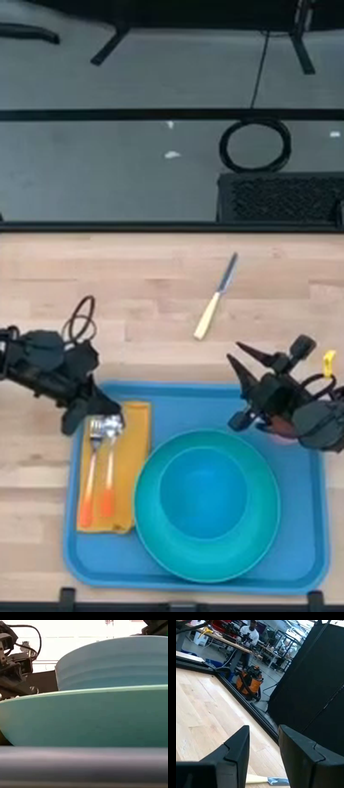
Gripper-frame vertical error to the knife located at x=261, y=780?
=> Nudge it 8.4 in down.
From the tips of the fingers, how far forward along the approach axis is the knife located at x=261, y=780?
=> 6.0 in or so.
